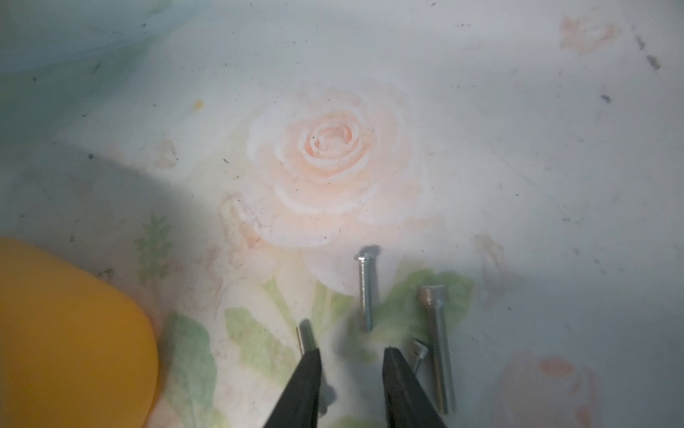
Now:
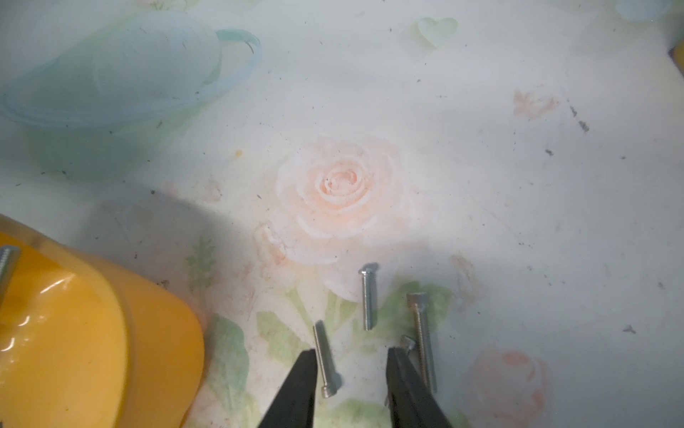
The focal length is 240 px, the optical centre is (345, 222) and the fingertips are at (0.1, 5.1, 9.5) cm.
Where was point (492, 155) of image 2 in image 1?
[529, 103]
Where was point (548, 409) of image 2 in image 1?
out of view
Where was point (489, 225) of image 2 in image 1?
[524, 196]
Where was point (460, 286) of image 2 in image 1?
[485, 275]
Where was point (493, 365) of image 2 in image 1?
[527, 376]
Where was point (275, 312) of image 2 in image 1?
[248, 309]
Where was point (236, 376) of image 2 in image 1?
[201, 388]
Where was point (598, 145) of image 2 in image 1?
[672, 88]
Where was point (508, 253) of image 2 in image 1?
[548, 232]
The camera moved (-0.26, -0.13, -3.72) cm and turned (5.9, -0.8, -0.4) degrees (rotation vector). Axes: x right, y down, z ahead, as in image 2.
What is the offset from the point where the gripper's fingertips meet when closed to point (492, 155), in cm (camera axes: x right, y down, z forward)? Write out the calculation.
Same point in image 1: (529, 103)
Lens distortion: small
Corrected for the turn = (529, 103) rotated by (-5.9, 0.8, 0.4) degrees = (527, 133)
Disparity in x = 527 - 492 = 35 px
Pixels from centre = 527 - 345 = 182 px
Depth = (focal length * move right - pixels from centre * move ahead) / disparity = (240 * (-0.26) - 182 * (-3.72)) / 35 = (-62.4 - (-677.04)) / 35 = 614.64 / 35 = 17.6 cm
Right of the camera ~ 10.7 cm
Down from the camera ~ -4.6 cm
Offset = (right, down, depth) - fingertips = (10.7, -4.6, 17.6) - (0.1, 5.1, 9.5) = (10.6, -9.7, 8.1) cm
Between the fingers? no
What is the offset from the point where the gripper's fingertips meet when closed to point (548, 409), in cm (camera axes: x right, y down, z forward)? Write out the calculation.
Same point in image 1: out of view, so can't triangulate
Depth by eye ~ 12.4 cm
Right of the camera ~ 10.5 cm
Down from the camera ~ 9.1 cm
Offset = (right, down, depth) - fingertips = (10.5, 9.1, 12.4) - (0.1, 5.1, 9.5) = (10.4, 4.0, 2.9) cm
Between the fingers? no
